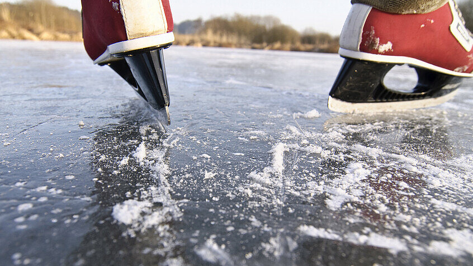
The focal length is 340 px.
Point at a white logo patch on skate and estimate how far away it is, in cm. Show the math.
Location: (460, 31)
Edges: (451, 6), (469, 50)
Size in the image = √((469 − 451)² + (50 − 6)²) = 48 px
Physical size ≈ 7.6 cm
Distance = focal length × physical size / size in the image = 340 × 7.6 / 48 = 53.8 cm
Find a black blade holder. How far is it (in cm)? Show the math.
Location: (374, 87)
Edges: (334, 82), (458, 86)
Size in the image = √((458 − 334)² + (86 − 82)²) = 124 px
Physical size ≈ 21.0 cm
Distance = focal length × physical size / size in the image = 340 × 21.0 / 124 = 57.6 cm
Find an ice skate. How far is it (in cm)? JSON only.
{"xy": [408, 47], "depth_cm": 52.5}
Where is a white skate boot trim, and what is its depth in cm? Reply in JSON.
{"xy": [404, 61], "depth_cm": 53.0}
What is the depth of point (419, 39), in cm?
52.6
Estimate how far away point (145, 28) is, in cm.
40.8
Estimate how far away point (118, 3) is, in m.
0.402
